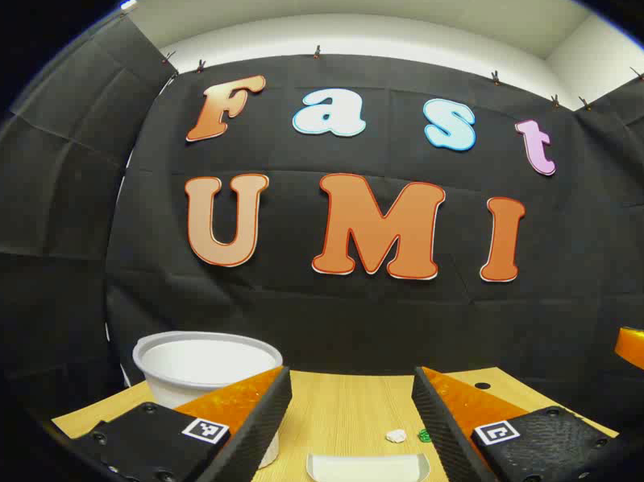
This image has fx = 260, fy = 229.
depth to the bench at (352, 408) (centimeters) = 45
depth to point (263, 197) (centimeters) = 59
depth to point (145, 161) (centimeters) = 63
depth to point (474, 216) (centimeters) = 54
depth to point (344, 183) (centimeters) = 57
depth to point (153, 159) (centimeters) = 63
